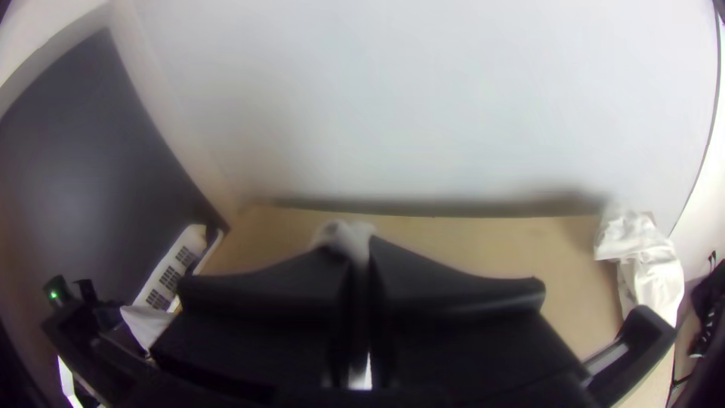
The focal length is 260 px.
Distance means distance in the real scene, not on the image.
The spot at (366, 140) lies at a distance from the spot at (393, 159) of about 8.3cm.
Of the spot at (393, 159) and the spot at (204, 230), the one in front from the camera's view is the spot at (393, 159).
The image puts the spot at (547, 30) at a depth of 31.3cm.
